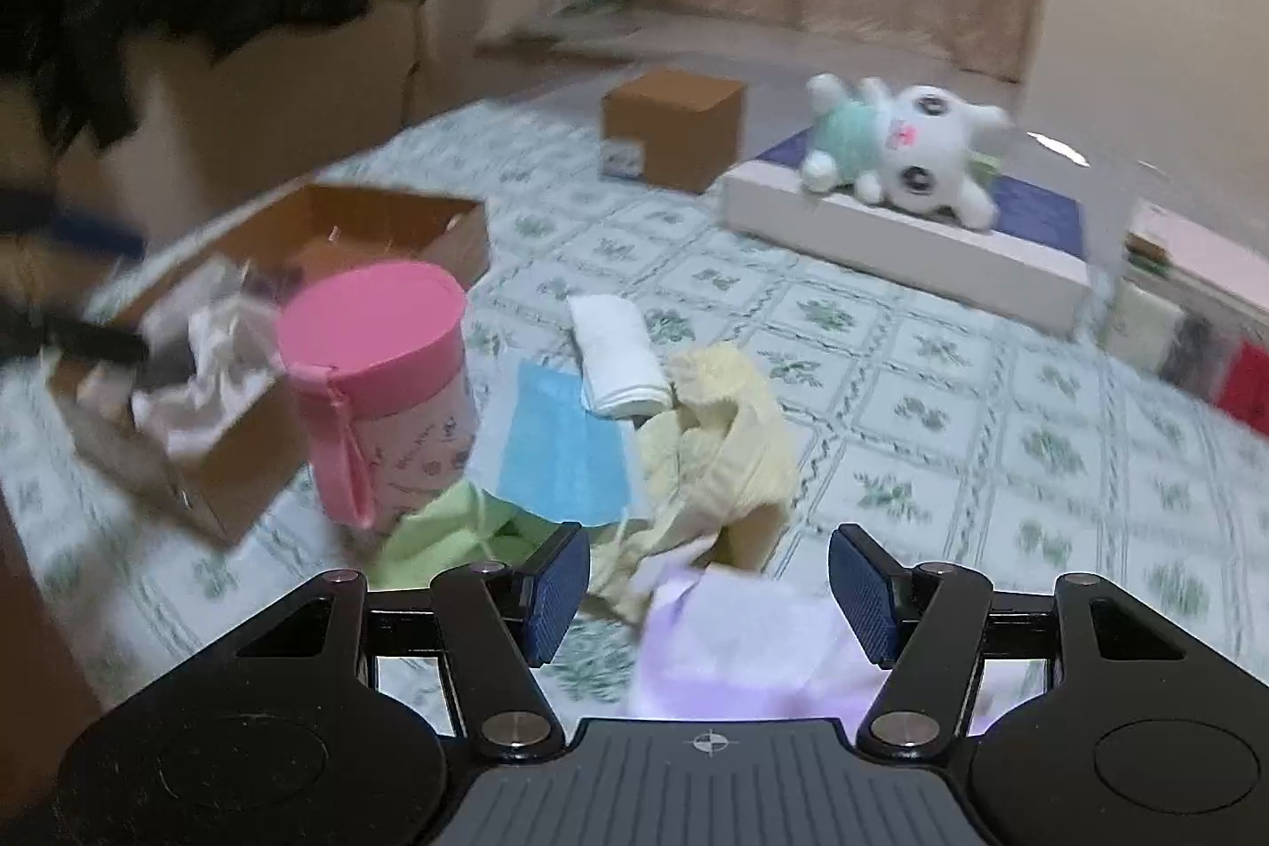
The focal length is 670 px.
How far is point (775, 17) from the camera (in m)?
2.025
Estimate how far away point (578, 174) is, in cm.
73.9
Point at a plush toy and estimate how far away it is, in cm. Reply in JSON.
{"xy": [905, 150], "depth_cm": 54.7}
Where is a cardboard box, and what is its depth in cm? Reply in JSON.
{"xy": [674, 126], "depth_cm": 67.8}
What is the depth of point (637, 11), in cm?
200.6
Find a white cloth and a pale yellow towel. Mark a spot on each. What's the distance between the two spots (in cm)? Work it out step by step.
White cloth: pixel (624, 383), depth ~ 41.1 cm
Pale yellow towel: pixel (728, 495), depth ~ 27.3 cm
Gap in the image plane ~ 7.5 cm
Depth gap = 41.1 - 27.3 = 13.8 cm
Distance = sqrt(gap in the image plane**2 + depth gap**2) = sqrt(7.5**2 + 13.8**2) = 15.7 cm
